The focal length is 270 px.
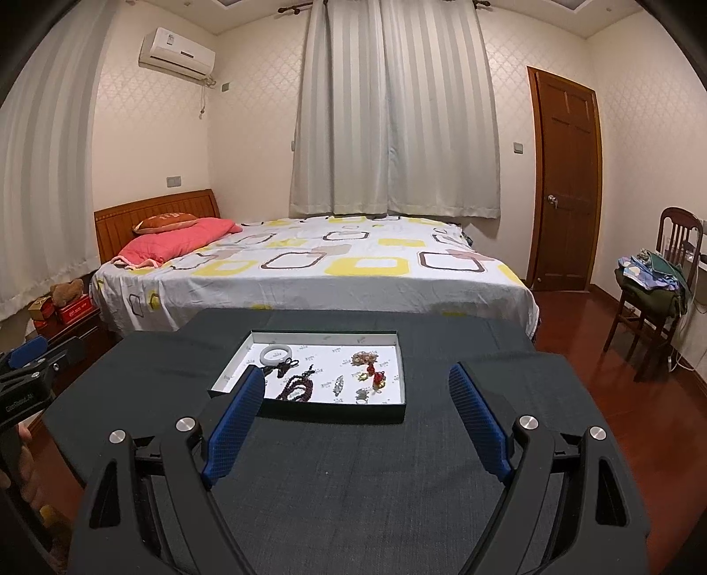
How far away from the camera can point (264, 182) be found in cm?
211.9

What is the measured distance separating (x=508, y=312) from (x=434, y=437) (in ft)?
1.702

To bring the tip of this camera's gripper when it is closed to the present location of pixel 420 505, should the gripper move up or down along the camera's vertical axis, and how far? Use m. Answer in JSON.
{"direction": "down", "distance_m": 0.209}

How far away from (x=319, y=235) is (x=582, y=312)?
214.5 cm

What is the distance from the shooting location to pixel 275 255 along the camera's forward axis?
1.100 meters

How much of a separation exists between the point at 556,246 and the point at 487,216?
0.752m

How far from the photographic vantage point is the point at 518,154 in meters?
1.694

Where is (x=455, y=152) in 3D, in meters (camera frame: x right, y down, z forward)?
(0.737, -1.082, 1.733)

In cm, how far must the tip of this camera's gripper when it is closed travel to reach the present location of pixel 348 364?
39.3

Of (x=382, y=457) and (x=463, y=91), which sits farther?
(x=463, y=91)

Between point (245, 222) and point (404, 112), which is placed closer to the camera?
point (404, 112)

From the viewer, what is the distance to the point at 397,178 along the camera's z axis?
75.04 inches

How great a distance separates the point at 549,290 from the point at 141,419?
9.187 ft

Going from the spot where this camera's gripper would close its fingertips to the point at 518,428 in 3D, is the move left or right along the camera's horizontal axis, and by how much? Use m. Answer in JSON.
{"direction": "right", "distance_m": 0.050}

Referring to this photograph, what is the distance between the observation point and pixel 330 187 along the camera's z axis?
201.8cm

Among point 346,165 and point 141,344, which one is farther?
point 346,165

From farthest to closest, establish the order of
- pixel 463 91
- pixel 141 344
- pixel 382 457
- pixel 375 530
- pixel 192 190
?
1. pixel 192 190
2. pixel 463 91
3. pixel 141 344
4. pixel 382 457
5. pixel 375 530

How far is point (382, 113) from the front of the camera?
1.687 metres

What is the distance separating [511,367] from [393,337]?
10.05 inches

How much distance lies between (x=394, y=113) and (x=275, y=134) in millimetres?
1018

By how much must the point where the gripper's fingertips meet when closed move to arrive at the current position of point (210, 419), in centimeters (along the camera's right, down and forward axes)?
(-5.1, 0.5, -5.4)

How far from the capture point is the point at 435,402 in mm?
407

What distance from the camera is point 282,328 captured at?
685 millimetres

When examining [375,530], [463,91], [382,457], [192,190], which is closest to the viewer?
[375,530]

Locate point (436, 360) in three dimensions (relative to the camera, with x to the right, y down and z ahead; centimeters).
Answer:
(15.7, 12.6, 51.5)

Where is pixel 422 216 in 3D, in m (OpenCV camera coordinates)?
(0.503, -0.626, 2.004)

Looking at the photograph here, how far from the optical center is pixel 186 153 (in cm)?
178.1
